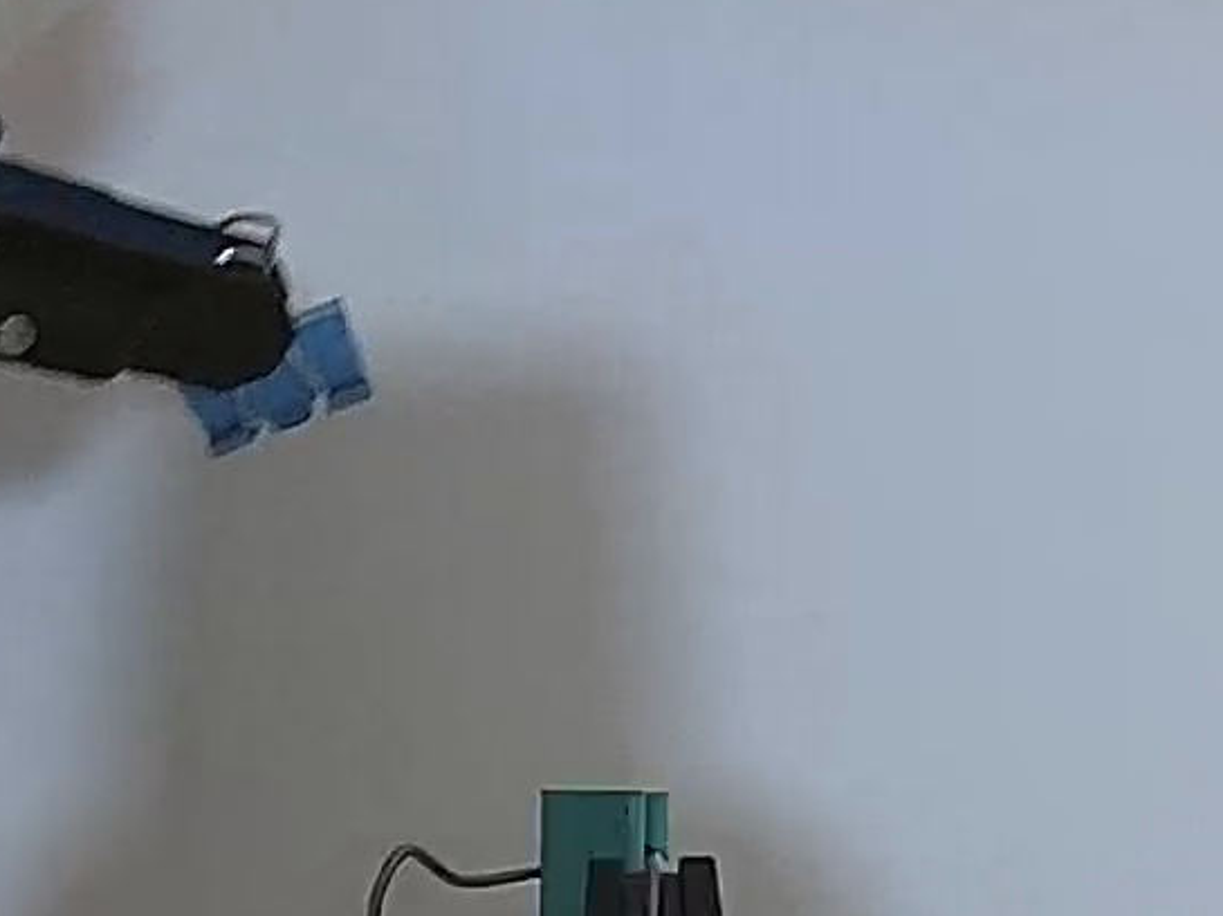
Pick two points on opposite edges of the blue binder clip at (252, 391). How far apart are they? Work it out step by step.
Physical size ≈ 2.6 cm
Edges: (194, 418), (360, 344)
Size in the image = √((360 - 194)² + (418 - 344)²) = 182 px
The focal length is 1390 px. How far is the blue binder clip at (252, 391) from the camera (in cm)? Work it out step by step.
Distance from the camera = focal length · physical size / size in the image = 1390 · 2.6 / 182 = 19.9 cm
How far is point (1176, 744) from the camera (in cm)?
20.4
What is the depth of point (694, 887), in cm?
11.8
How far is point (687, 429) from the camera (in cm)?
24.2
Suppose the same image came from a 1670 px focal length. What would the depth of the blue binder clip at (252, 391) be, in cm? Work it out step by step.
Distance from the camera = focal length · physical size / size in the image = 1670 · 2.6 / 182 = 23.9 cm
